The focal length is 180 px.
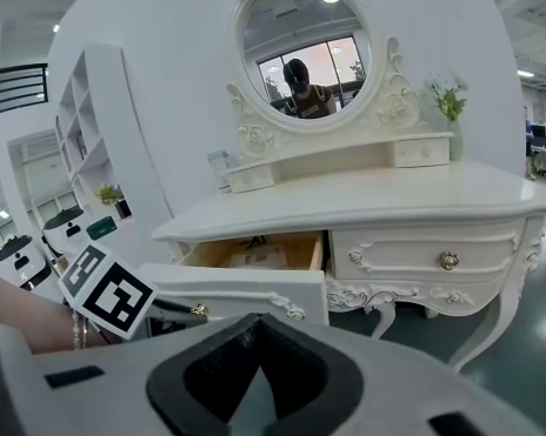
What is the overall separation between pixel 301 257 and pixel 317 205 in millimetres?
154

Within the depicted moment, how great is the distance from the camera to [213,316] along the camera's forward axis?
0.902 ft

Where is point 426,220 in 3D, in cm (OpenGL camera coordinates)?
(23.2, -0.1, -22.4)

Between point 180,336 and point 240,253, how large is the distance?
0.442 meters

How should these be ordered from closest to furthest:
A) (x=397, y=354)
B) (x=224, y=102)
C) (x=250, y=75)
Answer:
1. (x=397, y=354)
2. (x=250, y=75)
3. (x=224, y=102)

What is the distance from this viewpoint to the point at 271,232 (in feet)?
1.074

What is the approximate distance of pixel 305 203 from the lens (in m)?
0.355

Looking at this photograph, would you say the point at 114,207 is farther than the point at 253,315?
Yes

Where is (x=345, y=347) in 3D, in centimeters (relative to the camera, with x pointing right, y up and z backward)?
(3.2, -5.5, -6.3)

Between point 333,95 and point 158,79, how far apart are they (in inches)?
34.57

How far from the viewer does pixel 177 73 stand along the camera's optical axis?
663 mm

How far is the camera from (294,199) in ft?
1.324

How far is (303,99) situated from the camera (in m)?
0.591

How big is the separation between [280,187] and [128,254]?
87.9 cm

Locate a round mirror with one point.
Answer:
(311, 51)

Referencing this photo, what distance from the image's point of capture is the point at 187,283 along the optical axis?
270 millimetres

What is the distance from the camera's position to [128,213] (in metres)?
1.057

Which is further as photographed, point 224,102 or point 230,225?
point 224,102

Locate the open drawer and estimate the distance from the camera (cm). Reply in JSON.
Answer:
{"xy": [247, 286], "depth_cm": 24.0}
